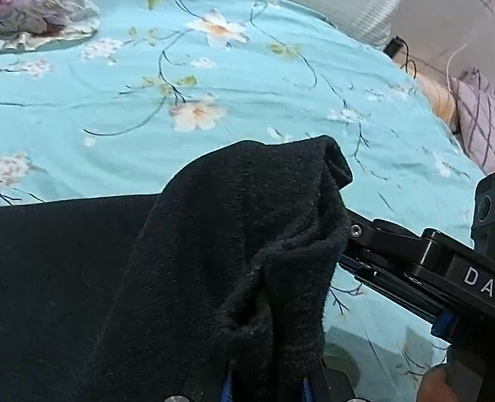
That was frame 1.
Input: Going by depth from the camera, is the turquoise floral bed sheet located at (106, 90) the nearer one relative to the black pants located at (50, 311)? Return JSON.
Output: {"value": false}
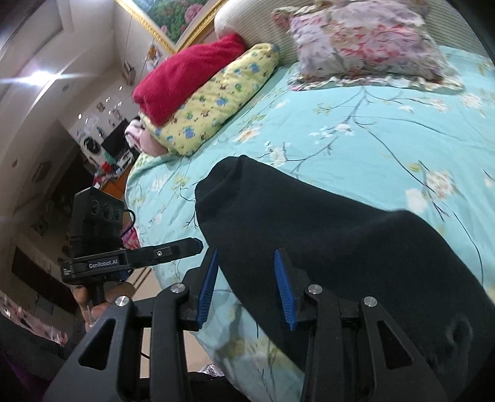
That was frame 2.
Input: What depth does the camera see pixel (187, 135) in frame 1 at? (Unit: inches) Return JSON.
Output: {"value_in": 13.4}
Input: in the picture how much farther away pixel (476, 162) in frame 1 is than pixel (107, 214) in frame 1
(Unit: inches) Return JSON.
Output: {"value_in": 38.9}
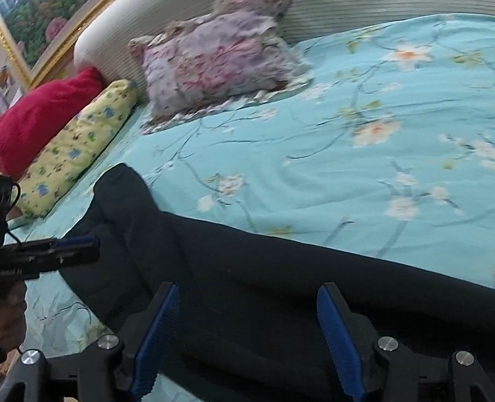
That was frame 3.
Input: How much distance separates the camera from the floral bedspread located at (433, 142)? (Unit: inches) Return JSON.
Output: {"value_in": 9.4}
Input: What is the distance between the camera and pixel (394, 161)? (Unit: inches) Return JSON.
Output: {"value_in": 9.7}
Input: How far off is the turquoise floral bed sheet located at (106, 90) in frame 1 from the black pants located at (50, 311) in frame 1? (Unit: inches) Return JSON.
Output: {"value_in": 10.5}
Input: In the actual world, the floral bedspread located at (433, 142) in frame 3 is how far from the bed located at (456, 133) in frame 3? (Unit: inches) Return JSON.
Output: {"value_in": 1.3}
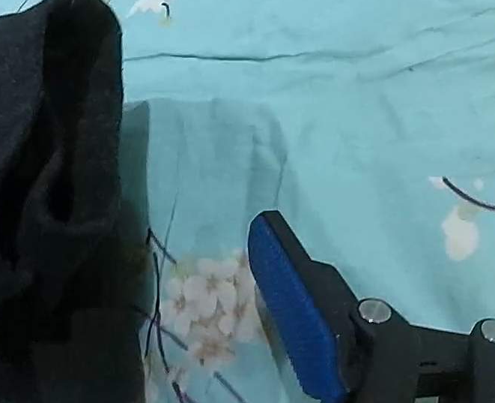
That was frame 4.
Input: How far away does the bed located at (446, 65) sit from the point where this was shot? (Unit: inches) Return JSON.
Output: {"value_in": 5.7}
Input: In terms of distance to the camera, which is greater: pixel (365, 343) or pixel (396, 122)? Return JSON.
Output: {"value": "pixel (396, 122)"}
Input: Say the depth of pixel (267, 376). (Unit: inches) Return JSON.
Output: {"value_in": 5.3}
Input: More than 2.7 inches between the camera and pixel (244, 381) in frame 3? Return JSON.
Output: {"value": true}
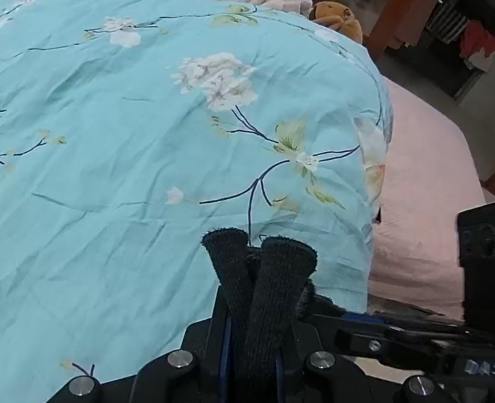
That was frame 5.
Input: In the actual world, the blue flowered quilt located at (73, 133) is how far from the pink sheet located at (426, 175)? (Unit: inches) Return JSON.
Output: {"value_in": 45.5}
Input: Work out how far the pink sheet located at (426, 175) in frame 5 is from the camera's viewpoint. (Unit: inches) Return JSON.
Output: {"value_in": 41.8}
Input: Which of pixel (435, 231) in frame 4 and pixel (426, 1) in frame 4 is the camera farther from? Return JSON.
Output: {"value": "pixel (426, 1) in frame 4"}
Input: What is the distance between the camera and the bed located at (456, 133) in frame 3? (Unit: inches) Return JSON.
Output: {"value_in": 9.1}
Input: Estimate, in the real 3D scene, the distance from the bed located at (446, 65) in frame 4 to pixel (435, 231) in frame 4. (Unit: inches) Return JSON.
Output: {"value_in": 2.2}
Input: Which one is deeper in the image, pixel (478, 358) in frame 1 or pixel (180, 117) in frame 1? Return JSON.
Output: {"value": "pixel (180, 117) in frame 1"}
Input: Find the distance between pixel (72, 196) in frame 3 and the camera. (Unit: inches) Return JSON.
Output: {"value_in": 23.1}
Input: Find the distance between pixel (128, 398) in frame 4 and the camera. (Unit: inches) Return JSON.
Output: {"value_in": 5.7}
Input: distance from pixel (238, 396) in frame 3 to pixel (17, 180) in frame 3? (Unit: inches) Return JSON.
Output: {"value_in": 29.7}
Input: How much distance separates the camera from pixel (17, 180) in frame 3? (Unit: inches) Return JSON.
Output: {"value_in": 22.0}
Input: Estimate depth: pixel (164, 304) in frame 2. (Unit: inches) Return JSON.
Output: {"value_in": 2.6}
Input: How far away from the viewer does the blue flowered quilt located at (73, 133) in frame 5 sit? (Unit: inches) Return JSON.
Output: {"value_in": 8.3}
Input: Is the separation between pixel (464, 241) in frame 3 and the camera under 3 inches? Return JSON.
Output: {"value": false}
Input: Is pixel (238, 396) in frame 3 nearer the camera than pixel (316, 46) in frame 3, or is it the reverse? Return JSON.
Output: {"value": "pixel (238, 396) in frame 3"}
